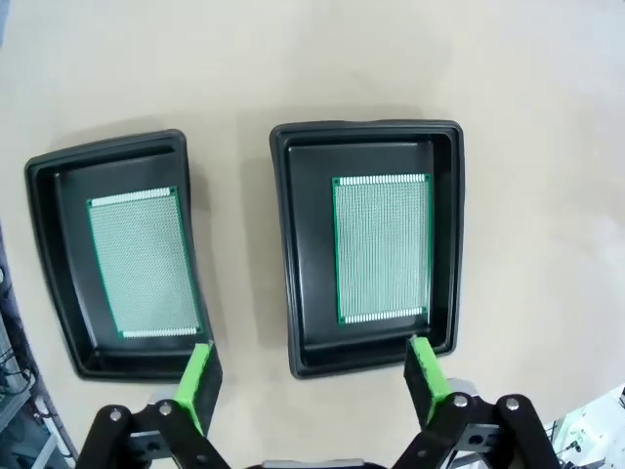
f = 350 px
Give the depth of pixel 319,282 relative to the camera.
It's about 0.277 m away.
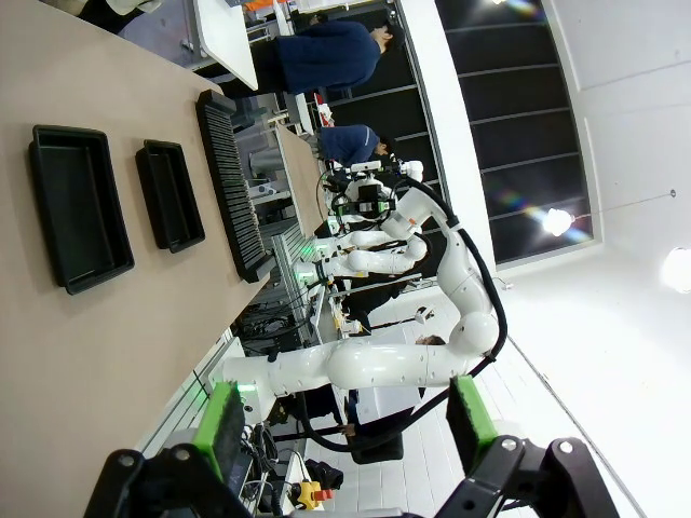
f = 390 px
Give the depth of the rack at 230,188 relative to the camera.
It's about 0.919 m away.
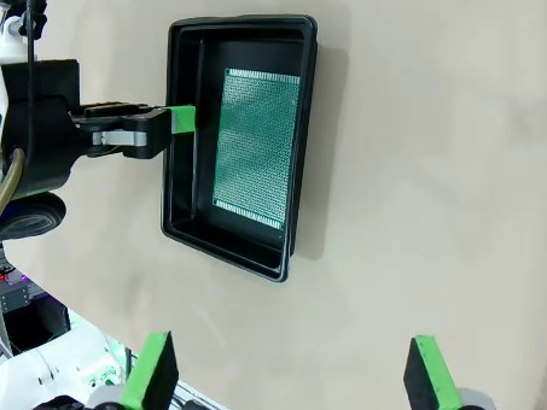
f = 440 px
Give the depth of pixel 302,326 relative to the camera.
It's about 0.352 m away.
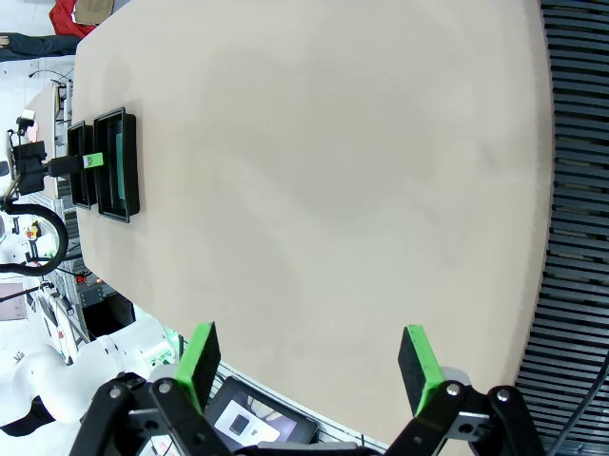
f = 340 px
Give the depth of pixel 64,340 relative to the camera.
It's about 1.688 m away.
